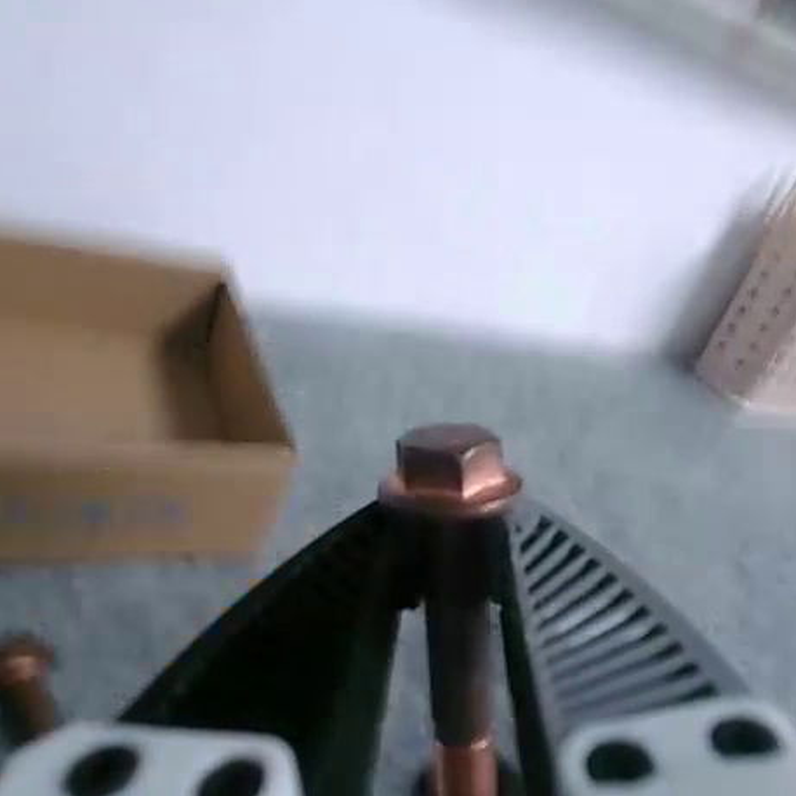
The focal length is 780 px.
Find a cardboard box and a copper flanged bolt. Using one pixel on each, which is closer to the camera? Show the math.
Cardboard box: pixel (98, 419), depth ≈ 32.1 cm
Copper flanged bolt: pixel (454, 475), depth ≈ 11.7 cm
Depths: 11.7 < 32.1
Closer: copper flanged bolt
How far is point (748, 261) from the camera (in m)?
0.64
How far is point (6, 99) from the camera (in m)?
0.36
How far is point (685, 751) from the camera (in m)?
0.07
